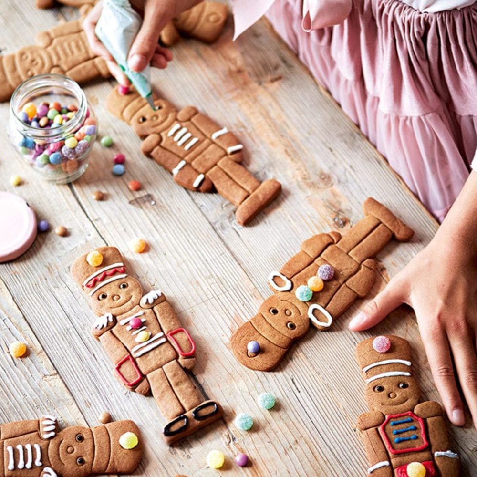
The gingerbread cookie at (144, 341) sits 673 millimeters from the camera.
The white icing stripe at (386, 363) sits 667 millimeters from the camera.
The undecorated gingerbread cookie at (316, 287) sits 692 millimeters from the camera.
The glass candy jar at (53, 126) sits 721 millimeters from the camera.
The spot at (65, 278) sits 707 millimeters from the camera.
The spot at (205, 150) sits 750 millimeters from the camera.
